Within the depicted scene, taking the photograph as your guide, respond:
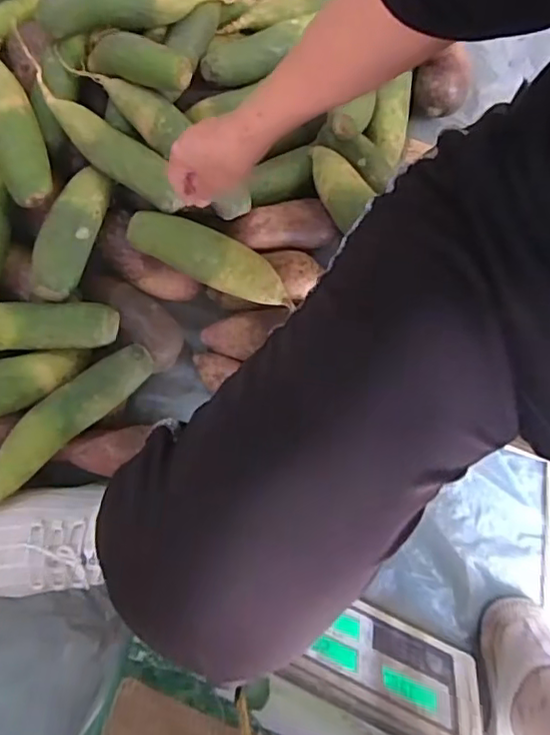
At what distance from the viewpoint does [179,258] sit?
616 mm

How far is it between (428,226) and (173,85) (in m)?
0.342

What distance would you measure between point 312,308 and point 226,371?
0.328m

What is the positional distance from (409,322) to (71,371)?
15.57 inches

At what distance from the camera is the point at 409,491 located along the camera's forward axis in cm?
33.3

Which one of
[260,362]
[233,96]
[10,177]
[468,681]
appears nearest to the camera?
[260,362]

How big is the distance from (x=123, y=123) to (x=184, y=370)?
31.4 centimetres

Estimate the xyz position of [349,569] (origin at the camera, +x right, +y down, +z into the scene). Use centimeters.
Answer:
(3.2, 9.3, 31.0)

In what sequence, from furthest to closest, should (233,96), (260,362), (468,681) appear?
(468,681), (233,96), (260,362)

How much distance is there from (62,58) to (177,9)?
0.150 meters

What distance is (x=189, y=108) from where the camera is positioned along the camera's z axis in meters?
0.652

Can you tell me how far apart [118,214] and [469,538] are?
1.813ft

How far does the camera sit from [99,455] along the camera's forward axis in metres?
0.626

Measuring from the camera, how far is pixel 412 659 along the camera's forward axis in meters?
0.702

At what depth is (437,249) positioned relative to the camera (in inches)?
14.90

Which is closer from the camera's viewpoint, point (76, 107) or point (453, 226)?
point (453, 226)

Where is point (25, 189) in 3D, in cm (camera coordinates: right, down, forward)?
(-27.6, -19.6, 57.2)

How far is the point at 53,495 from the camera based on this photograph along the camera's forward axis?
2.015 ft

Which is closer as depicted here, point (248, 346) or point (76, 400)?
point (76, 400)

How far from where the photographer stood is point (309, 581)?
0.985 ft

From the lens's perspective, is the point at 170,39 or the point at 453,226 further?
the point at 170,39

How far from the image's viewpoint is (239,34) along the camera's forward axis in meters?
0.674

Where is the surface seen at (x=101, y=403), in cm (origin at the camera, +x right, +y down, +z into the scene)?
(-18.7, 3.4, 60.3)
